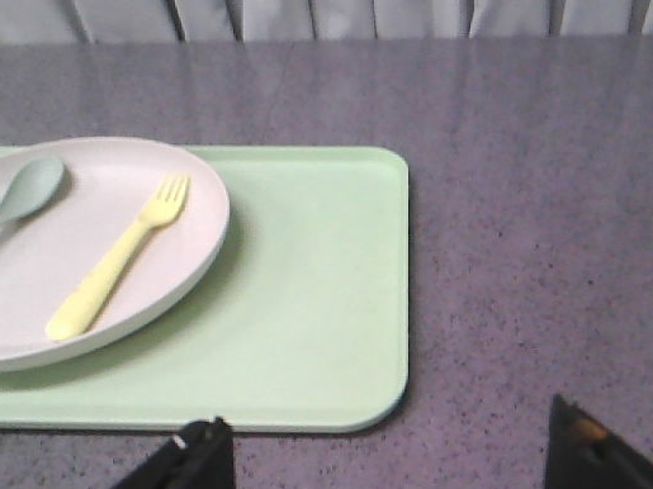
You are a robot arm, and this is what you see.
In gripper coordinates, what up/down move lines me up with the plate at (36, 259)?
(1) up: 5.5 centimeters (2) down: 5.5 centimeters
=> (2)
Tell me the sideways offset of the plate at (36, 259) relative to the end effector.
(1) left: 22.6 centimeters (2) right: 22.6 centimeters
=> (1)
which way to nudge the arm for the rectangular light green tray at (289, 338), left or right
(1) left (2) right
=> (1)
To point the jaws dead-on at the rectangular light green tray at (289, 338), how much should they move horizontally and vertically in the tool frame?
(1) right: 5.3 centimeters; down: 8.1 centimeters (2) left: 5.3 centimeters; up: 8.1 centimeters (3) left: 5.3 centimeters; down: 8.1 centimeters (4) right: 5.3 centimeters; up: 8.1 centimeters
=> (3)
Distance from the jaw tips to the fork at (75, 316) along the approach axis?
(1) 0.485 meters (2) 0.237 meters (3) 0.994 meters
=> (2)
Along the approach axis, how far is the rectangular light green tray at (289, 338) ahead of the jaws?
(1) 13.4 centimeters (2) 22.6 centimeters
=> (2)
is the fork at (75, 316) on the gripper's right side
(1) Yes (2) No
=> (2)
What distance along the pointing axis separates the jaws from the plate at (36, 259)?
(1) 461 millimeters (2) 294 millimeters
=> (2)
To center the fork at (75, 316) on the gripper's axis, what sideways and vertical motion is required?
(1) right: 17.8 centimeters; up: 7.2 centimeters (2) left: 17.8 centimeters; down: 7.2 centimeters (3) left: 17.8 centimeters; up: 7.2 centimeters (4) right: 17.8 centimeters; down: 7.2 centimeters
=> (2)
